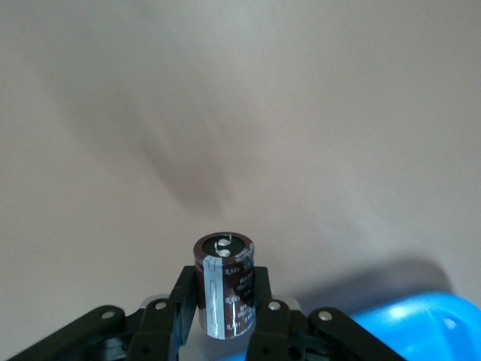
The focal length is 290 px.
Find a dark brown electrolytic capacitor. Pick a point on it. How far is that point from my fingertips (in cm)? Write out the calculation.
Where the fingertips would meet: at (224, 293), depth: about 16.4 cm
Dark brown electrolytic capacitor: at (224, 282), depth: about 13.6 cm
Ahead = object depth - fingertip depth = 13.6 - 16.4 = -2.8 cm
Right of the fingertips: about 0.2 cm
Down from the fingertips: about -1.6 cm
Distance = sqrt(ahead^2 + right^2 + down^2) = sqrt((-2.8)^2 + 0.2^2 + (-1.6)^2) = 3.2 cm
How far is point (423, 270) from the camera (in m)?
0.233
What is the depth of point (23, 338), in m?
0.280
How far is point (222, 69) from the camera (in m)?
0.206
